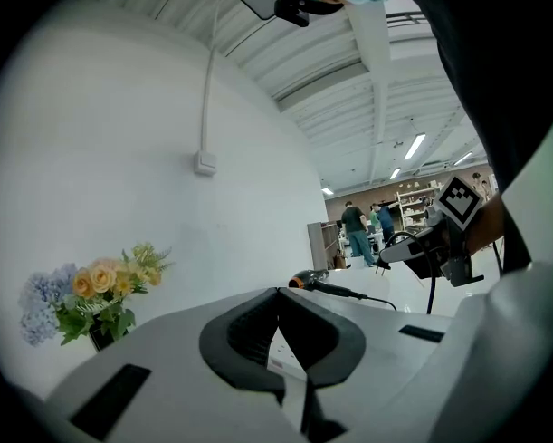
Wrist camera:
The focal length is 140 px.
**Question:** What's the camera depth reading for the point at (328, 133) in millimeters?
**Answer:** 2370 mm.

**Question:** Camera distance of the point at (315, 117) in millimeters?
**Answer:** 1923 mm.

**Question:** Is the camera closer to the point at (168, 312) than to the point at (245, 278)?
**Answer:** Yes.

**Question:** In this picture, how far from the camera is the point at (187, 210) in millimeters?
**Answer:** 459 mm.

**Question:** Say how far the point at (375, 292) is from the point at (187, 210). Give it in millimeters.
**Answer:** 747 mm.

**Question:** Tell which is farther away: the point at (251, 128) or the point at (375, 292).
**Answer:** The point at (251, 128).

